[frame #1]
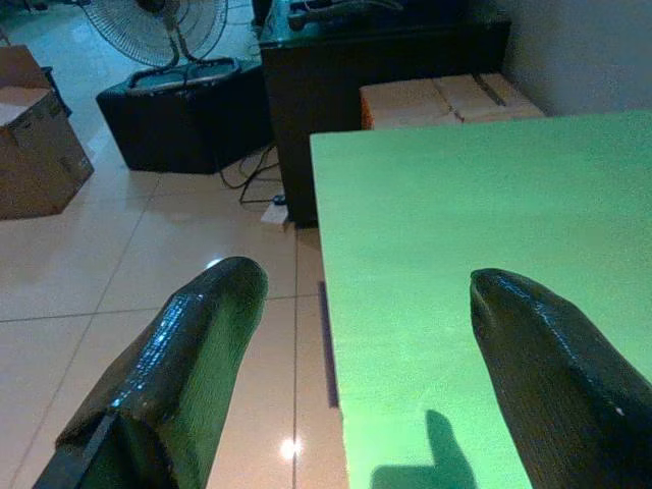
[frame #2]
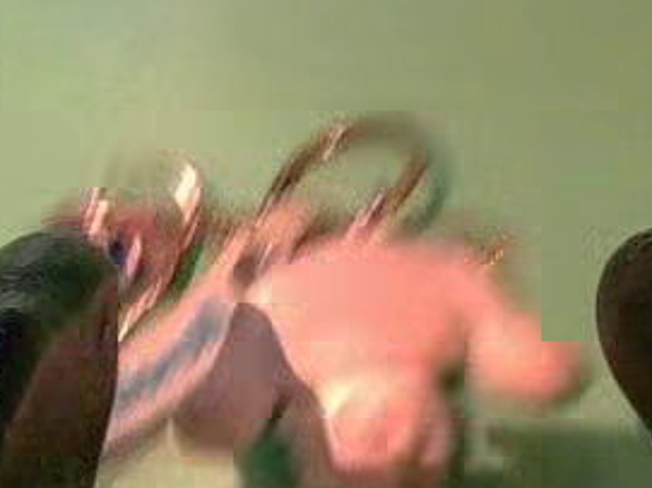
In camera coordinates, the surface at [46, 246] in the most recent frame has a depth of 9.4 cm.
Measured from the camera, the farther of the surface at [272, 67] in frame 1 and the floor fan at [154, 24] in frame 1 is the floor fan at [154, 24] in frame 1.
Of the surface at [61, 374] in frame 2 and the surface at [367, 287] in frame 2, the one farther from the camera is the surface at [367, 287] in frame 2.
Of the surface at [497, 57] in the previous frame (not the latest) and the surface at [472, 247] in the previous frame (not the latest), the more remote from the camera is the surface at [497, 57] in the previous frame (not the latest).
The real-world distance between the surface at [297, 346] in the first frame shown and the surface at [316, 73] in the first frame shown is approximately 59.4 cm.
